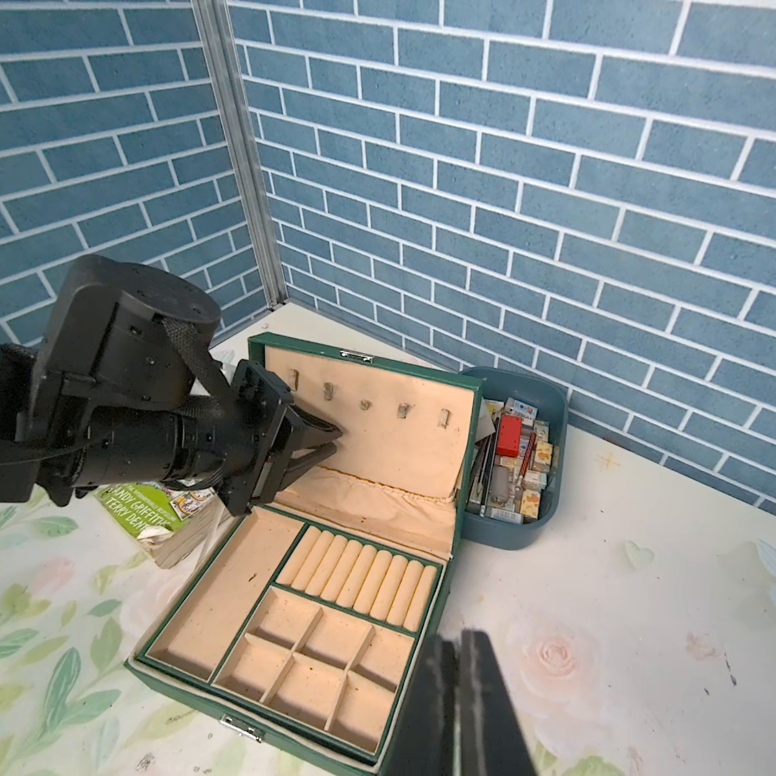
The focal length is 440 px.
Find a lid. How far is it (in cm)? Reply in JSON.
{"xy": [390, 486], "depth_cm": 46.6}
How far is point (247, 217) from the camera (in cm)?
80.6
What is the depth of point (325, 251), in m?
0.789
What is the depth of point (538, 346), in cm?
65.3
